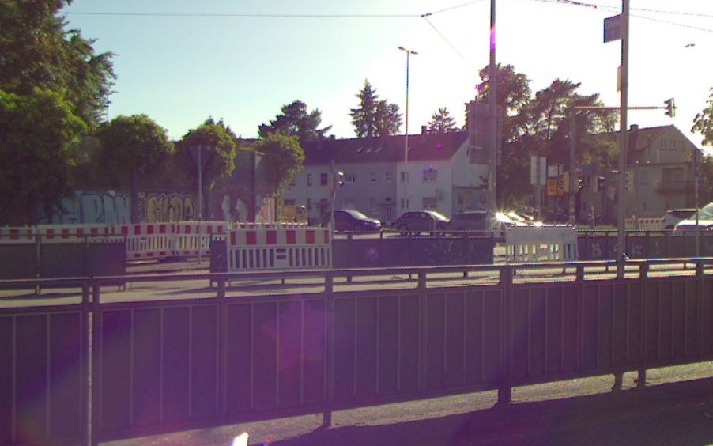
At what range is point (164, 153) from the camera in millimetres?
24302

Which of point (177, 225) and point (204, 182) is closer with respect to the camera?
point (177, 225)

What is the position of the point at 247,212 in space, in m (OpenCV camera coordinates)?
(-3.98, -0.39, 28.98)

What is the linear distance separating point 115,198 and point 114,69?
105 feet

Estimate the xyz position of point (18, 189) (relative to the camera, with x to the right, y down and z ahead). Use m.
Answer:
(-9.15, -0.89, 21.64)

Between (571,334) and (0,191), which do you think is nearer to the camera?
(571,334)

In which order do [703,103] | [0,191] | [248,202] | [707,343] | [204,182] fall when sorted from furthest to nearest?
1. [703,103]
2. [248,202]
3. [204,182]
4. [0,191]
5. [707,343]

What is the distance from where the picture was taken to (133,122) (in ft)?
76.8

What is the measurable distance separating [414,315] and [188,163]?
21.4m

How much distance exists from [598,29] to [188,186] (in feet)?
68.5

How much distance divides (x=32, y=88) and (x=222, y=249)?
10.9 m

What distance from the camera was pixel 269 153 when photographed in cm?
3099

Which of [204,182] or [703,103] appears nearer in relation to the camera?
[204,182]

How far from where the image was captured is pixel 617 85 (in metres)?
6.25

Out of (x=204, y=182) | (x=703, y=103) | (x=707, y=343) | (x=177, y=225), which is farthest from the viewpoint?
(x=703, y=103)

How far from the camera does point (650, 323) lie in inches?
252

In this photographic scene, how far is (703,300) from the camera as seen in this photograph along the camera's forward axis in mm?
6683

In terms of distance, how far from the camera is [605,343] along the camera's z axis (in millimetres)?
6098

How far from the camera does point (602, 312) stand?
19.9ft

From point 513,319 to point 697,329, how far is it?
6.82ft

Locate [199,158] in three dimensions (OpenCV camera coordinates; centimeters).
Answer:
(-514, -205, 2596)

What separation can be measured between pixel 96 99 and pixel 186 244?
107ft

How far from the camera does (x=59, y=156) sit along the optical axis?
891 inches
